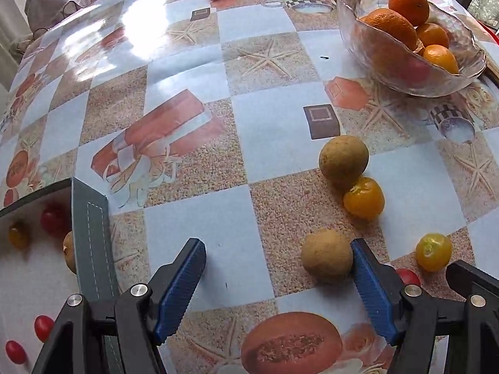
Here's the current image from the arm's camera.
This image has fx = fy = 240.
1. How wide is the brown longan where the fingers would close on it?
1.0 in
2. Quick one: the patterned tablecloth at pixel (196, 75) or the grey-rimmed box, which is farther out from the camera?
the patterned tablecloth
